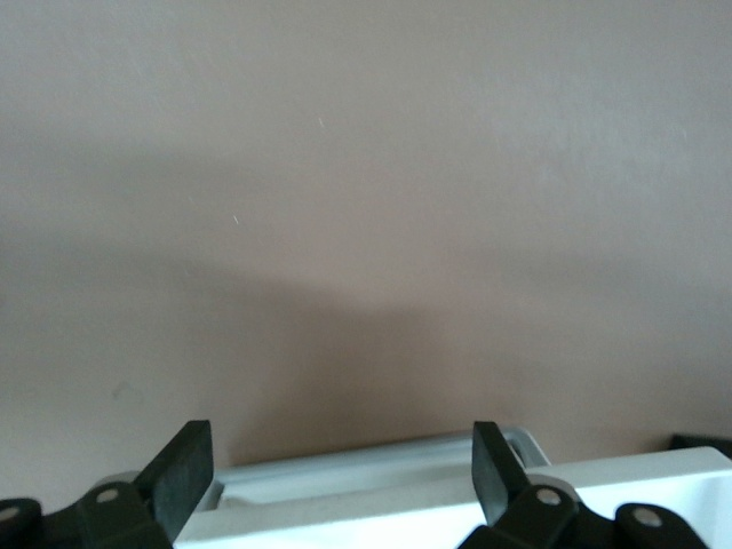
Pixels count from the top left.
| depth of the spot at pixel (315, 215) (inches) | 13 |
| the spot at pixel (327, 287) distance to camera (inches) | 14 |
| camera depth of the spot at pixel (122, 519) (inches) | 4 |
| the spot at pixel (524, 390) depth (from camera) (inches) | 15 |
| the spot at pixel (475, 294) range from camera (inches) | 14 |
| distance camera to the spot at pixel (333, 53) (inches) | 12 |
